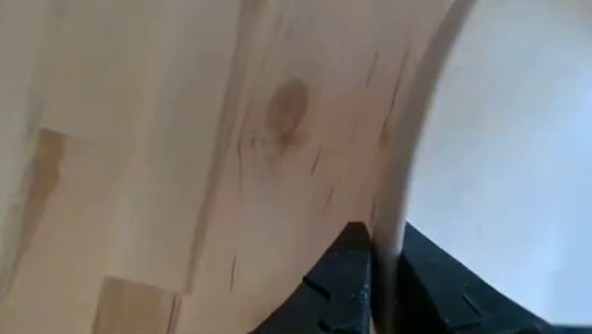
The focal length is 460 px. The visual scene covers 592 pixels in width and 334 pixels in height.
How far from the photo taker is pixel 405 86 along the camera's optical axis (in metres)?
0.222

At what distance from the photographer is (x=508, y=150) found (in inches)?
5.43

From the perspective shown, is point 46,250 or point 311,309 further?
point 46,250

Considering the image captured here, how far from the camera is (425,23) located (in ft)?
0.716

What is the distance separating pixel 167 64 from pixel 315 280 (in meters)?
0.175

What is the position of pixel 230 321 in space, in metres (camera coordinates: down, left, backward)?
(0.078, 0.033, -0.238)

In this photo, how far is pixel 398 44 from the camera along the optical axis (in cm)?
22.0

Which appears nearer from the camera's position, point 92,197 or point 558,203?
point 558,203

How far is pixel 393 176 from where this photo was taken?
94mm

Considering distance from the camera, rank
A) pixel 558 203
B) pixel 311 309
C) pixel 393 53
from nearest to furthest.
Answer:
pixel 311 309
pixel 558 203
pixel 393 53

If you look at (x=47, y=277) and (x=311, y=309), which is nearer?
(x=311, y=309)

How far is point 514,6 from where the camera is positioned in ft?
0.404

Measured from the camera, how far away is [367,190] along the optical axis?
0.748 ft

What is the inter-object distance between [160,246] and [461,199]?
0.156 meters

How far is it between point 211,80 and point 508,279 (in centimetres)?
15.5

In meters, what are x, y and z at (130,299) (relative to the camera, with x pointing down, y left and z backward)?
(0.066, 0.082, -0.238)

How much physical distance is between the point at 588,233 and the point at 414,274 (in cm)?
12.2

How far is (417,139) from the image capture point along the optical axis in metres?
0.093

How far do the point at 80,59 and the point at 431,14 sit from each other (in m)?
0.168

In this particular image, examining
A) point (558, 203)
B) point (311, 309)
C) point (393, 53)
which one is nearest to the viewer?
point (311, 309)

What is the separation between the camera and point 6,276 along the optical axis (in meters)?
0.238

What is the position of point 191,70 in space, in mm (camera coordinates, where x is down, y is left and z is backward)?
(-46, 49, -224)

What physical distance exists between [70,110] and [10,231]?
2.63 inches
